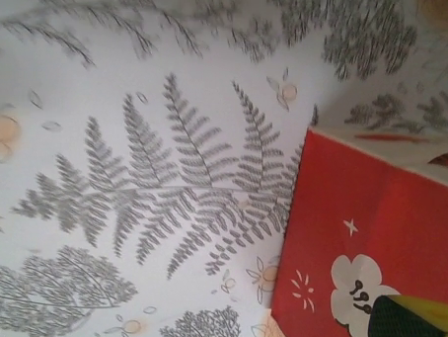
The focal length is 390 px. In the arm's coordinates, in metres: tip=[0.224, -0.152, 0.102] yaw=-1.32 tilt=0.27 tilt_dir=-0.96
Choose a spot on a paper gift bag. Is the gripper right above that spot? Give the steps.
Paper gift bag: at (379, 263)
Going straight down, the gripper lands at: (130, 183)
Error right in the picture: about 0.082 m
Error up in the picture: about -0.017 m
Picture right, in the arm's axes = (cos(yaw), sin(yaw)) = (cos(-1.32), sin(-1.32)) = (0.248, -0.969)
Picture up, in the arm's axes = (-sin(yaw), cos(yaw)) = (0.969, 0.248)
Move = error right * picture right + error up * picture up = 0.082 * (0.248, -0.969) + (-0.017) * (0.969, 0.248) = (0.004, -0.084) m
New position = tip + move = (0.224, -0.152) + (0.004, -0.084) = (0.228, -0.236) m
Distance to move = sqrt(0.004^2 + (-0.084)^2) = 0.084 m
Lined up (within 0.02 m)? 0.084 >= 0.02, so no
